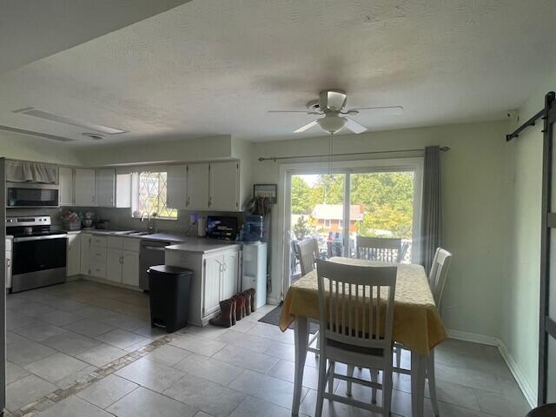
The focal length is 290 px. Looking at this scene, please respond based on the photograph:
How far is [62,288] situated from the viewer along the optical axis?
15.3 ft

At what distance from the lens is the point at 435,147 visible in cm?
322

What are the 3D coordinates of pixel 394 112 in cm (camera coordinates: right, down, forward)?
(111, -91, 278)

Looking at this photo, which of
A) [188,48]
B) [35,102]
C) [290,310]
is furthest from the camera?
[35,102]

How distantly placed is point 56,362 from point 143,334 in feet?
2.52

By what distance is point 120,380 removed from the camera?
234 cm

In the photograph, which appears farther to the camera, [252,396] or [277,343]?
[277,343]

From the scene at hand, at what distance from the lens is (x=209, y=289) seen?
351 cm

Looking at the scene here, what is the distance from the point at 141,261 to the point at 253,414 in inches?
126

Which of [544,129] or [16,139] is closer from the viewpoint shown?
[544,129]

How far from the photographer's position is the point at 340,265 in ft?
5.85

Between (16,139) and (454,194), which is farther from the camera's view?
(16,139)

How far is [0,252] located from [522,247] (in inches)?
160

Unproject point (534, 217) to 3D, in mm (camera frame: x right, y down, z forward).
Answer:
(2028, 72, 2301)

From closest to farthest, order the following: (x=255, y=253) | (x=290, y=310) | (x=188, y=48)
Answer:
(x=188, y=48), (x=290, y=310), (x=255, y=253)

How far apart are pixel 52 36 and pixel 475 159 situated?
3652 millimetres

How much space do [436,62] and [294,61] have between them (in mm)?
907

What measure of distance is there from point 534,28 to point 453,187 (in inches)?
78.3

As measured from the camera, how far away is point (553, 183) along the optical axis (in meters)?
1.92

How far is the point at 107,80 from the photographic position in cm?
222

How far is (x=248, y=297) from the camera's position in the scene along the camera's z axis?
3811 mm

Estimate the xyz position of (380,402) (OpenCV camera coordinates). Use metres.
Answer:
(0.77, 1.47, 2.20)

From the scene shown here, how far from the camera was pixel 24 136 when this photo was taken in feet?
14.1
